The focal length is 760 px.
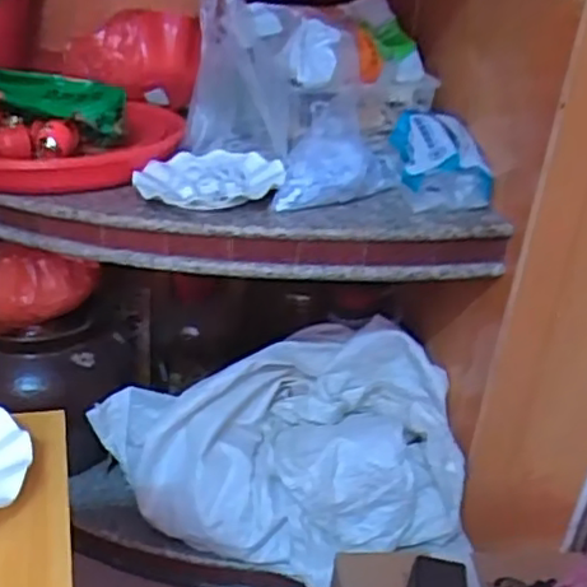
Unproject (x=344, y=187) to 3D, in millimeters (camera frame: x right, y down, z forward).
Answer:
(56, -121, 945)

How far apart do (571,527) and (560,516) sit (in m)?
0.02

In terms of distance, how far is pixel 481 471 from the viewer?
3.463 ft

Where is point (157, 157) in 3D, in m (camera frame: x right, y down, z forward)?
(-0.180, -0.176, 1.014)

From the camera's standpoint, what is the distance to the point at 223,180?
974mm

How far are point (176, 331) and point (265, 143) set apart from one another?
507 mm

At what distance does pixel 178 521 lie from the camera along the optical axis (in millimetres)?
1046

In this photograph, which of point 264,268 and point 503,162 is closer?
point 264,268

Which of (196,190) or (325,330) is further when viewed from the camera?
(325,330)

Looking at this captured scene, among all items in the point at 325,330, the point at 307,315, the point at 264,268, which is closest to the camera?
the point at 264,268

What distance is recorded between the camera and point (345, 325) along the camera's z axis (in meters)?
1.19

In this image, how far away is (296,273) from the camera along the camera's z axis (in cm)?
90.8

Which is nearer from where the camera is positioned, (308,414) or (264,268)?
(264,268)

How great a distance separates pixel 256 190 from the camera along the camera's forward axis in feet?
3.12

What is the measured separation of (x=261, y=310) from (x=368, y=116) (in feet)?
1.75

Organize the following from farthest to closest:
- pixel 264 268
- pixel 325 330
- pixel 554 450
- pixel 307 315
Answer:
pixel 307 315 → pixel 325 330 → pixel 554 450 → pixel 264 268

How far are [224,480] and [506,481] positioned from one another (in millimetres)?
385

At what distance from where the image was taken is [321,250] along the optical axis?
0.91m

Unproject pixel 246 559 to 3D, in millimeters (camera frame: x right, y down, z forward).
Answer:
(-65, 378, 1047)

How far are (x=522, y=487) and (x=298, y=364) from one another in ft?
1.16

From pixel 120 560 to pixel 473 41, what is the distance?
2.958 ft

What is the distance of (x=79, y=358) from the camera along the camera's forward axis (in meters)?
1.16

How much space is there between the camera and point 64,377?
1.14 meters
